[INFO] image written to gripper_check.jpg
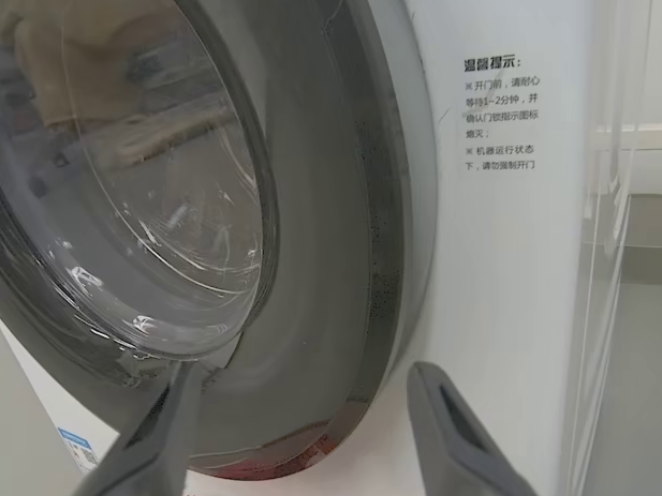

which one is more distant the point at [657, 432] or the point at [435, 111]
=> the point at [657, 432]
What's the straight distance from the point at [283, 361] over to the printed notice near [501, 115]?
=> 18.5cm
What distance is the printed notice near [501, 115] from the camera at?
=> 24.0cm
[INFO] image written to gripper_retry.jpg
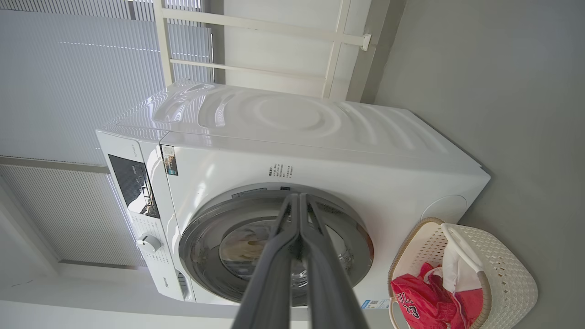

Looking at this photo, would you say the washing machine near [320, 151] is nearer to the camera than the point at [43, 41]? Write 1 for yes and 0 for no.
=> 1
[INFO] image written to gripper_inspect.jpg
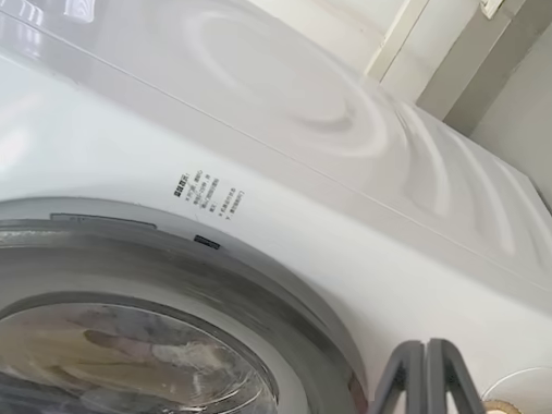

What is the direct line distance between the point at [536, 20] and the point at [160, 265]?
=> 96.3cm
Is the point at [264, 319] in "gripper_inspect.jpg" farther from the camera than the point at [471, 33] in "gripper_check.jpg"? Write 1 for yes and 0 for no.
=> 1
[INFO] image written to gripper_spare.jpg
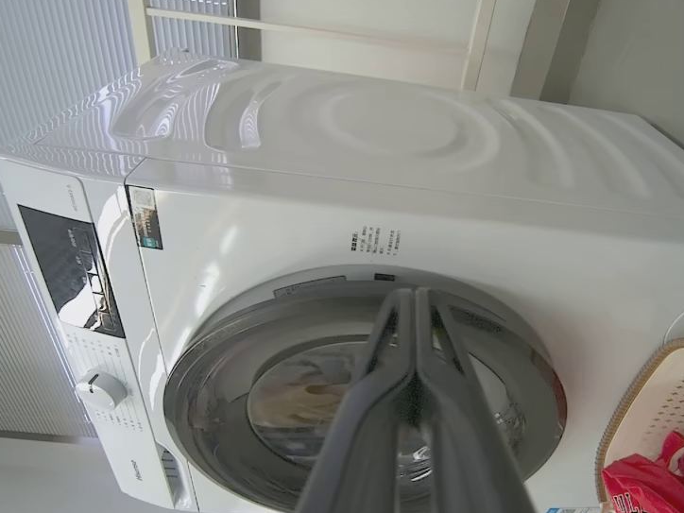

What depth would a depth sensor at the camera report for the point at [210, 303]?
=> 54.0cm
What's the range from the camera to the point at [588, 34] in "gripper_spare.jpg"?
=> 97.5cm
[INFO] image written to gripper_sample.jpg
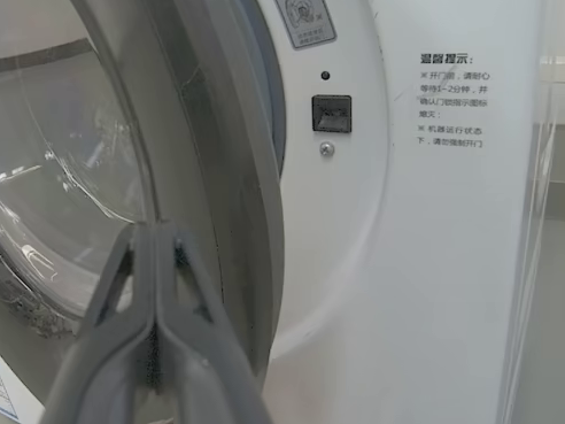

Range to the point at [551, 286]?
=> 95.7cm
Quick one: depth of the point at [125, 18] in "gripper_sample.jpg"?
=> 19.6cm
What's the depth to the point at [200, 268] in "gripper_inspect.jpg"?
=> 44.2cm
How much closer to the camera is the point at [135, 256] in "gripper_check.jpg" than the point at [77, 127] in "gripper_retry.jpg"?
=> 94.0cm
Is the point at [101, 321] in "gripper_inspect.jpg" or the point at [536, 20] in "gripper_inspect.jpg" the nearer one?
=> the point at [101, 321] in "gripper_inspect.jpg"
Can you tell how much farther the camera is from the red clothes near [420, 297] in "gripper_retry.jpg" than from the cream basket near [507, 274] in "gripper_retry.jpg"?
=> 9.3cm
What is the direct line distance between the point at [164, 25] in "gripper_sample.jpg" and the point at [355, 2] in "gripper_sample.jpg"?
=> 14.4cm
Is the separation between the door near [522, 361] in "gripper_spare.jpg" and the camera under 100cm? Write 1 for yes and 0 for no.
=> 1
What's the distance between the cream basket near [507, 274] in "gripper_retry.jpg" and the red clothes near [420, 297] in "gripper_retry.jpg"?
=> 16.4cm
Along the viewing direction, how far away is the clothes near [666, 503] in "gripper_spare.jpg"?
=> 44.7cm
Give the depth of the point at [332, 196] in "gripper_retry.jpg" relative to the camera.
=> 49.7cm
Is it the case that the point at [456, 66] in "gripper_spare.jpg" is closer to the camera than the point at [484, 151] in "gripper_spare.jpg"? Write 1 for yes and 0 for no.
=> 0
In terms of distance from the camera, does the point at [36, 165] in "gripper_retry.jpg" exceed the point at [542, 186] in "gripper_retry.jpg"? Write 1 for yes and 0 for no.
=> 1
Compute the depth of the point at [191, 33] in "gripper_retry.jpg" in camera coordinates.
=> 115.6cm
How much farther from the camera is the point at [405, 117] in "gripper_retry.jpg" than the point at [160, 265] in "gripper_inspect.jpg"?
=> 29.3cm
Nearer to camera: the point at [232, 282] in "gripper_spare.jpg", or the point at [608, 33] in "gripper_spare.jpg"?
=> the point at [232, 282] in "gripper_spare.jpg"
